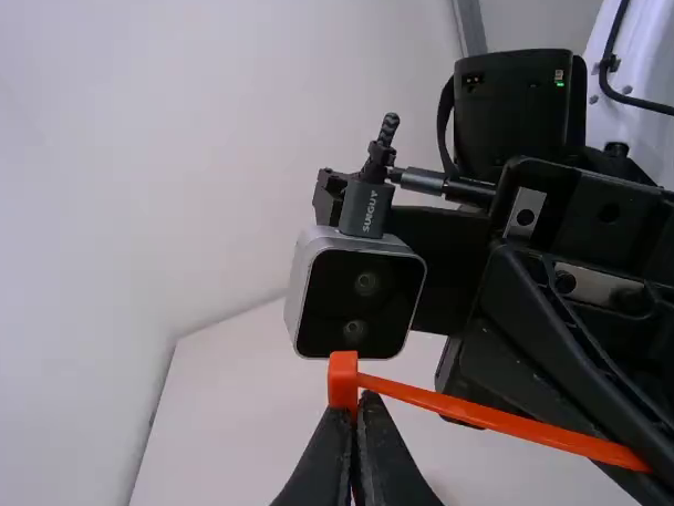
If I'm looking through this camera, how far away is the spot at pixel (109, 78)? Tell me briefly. The spot at pixel (109, 78) appears at a camera distance of 77 cm.
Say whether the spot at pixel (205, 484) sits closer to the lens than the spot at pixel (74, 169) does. Yes
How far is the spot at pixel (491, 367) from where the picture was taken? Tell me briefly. The estimated depth of the spot at pixel (491, 367) from the camera is 13 cm.
